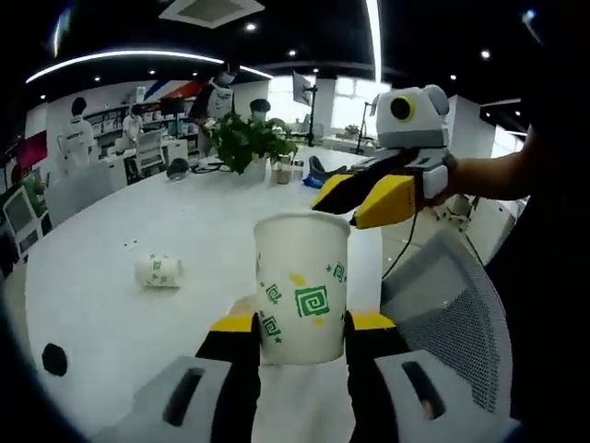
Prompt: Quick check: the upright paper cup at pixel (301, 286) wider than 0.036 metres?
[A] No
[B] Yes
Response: B

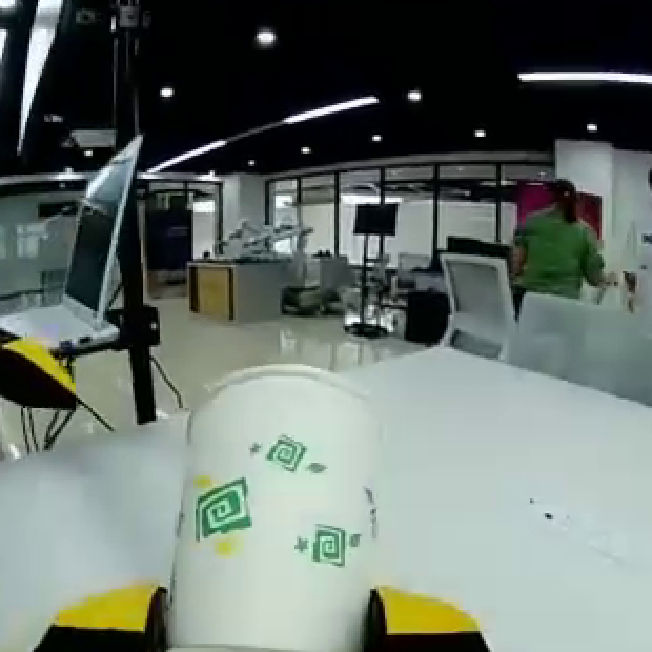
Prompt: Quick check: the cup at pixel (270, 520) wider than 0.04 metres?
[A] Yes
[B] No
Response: A

